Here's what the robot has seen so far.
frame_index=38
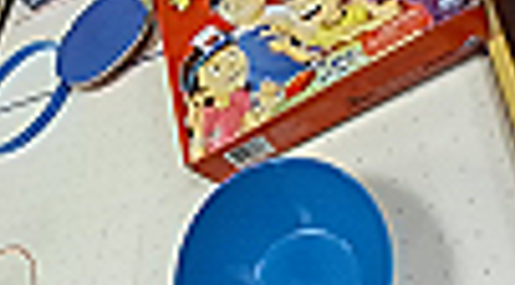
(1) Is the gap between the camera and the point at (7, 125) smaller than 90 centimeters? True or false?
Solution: true
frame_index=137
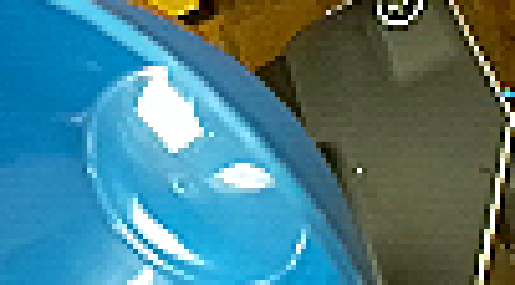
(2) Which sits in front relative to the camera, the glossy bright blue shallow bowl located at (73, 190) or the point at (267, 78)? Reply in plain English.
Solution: The glossy bright blue shallow bowl located at (73, 190) is the nearer one.
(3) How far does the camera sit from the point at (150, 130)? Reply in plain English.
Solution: The depth is 18 centimeters.
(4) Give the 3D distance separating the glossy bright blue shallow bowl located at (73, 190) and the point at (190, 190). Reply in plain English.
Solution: My estimate is 5 centimeters.
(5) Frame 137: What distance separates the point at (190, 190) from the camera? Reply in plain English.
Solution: Depth: 19 centimeters.
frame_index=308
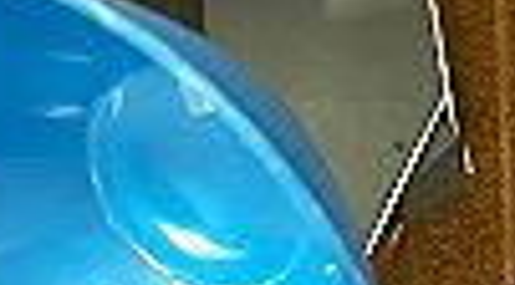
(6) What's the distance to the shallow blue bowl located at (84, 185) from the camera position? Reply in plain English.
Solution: Its depth is about 19 centimeters.
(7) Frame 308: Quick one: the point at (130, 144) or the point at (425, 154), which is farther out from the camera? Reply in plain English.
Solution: My answer is the point at (425, 154).
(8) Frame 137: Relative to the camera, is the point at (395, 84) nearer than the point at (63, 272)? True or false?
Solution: false
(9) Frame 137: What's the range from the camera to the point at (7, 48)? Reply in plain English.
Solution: The point at (7, 48) sits about 14 centimeters away.
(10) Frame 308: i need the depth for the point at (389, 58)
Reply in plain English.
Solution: Looks like 43 centimeters.
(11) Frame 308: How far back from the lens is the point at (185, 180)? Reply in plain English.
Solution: It's about 18 centimeters away.
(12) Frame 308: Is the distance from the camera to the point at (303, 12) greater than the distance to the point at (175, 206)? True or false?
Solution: true
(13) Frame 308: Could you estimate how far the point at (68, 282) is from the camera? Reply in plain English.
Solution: I'd estimate 19 centimeters.
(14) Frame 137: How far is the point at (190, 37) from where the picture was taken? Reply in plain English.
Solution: It's about 11 centimeters away.
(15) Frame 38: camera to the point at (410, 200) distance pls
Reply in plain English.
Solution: Looks like 34 centimeters.
